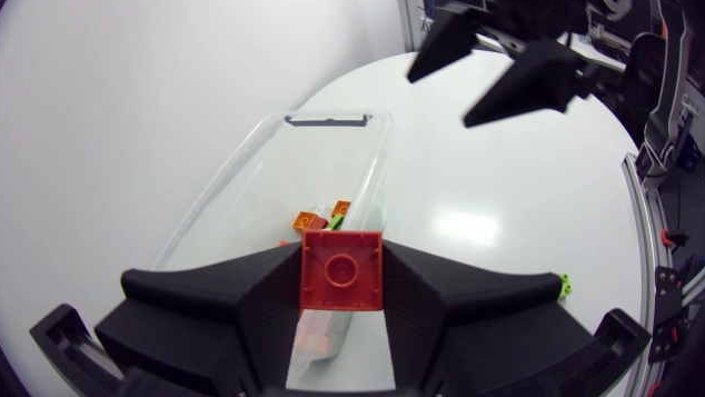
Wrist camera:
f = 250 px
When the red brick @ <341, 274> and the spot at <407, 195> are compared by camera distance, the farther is the spot at <407, 195>.
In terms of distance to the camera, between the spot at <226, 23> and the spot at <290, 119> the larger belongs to the spot at <226, 23>.
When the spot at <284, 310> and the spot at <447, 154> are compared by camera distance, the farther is the spot at <447, 154>.
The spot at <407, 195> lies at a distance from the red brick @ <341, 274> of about 332 mm.
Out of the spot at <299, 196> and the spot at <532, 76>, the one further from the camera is the spot at <299, 196>.
